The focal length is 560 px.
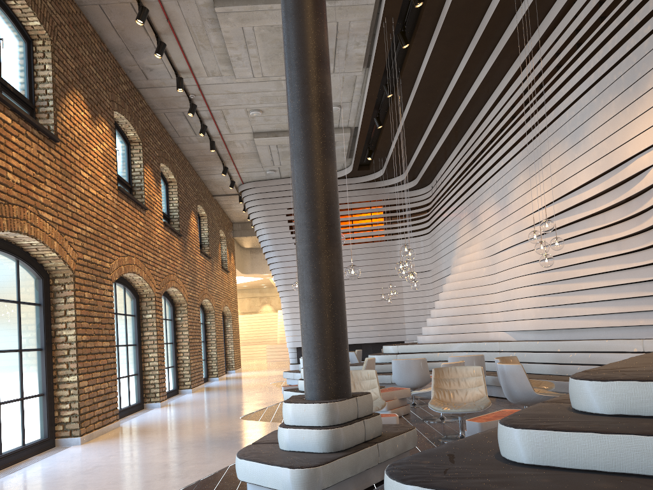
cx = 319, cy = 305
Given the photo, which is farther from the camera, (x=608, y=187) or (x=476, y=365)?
(x=476, y=365)

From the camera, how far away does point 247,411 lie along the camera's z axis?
953cm

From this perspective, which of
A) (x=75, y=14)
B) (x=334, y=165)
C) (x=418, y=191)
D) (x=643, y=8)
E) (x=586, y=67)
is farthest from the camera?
(x=418, y=191)

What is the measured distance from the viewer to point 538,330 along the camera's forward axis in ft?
31.9

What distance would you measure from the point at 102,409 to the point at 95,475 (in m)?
2.82

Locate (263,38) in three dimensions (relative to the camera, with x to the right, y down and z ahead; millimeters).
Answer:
(-911, -4277, 9002)

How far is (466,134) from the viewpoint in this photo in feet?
39.8

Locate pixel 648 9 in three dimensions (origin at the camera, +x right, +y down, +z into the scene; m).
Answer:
(3.21, -2.89, 5.48)

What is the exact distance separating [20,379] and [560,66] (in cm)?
804

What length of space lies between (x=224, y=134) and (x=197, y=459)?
9.55 metres

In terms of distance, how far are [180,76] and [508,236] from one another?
260 inches

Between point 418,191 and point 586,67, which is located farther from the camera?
point 418,191

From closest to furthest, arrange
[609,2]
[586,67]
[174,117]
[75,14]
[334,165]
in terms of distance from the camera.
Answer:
[334,165]
[609,2]
[586,67]
[75,14]
[174,117]

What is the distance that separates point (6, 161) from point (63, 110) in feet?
5.93

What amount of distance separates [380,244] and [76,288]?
429 inches

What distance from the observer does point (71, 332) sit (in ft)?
24.0

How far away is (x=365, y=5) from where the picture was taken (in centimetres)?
827

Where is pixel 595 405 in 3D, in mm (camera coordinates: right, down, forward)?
(1339, 483, 2727)

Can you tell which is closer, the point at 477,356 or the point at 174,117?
the point at 477,356

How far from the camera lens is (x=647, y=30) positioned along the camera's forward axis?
5525 mm

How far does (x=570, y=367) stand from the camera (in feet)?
27.3

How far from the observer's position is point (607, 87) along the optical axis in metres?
6.33

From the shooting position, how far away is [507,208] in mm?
9652
